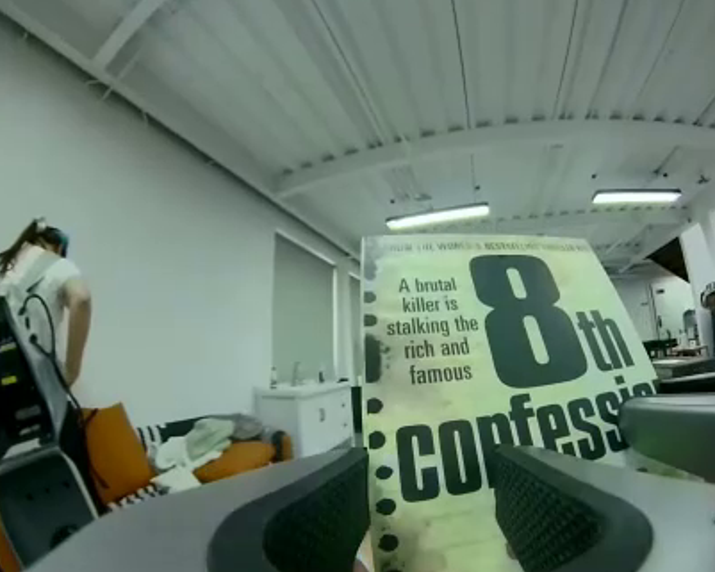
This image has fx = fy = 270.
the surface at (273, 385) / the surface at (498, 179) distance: 321.2 cm.
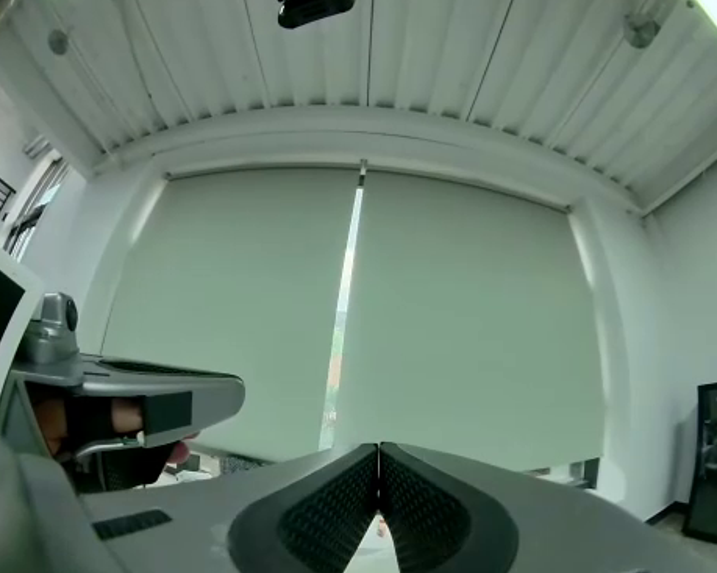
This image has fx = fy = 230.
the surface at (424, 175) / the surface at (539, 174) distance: 93.4 cm.
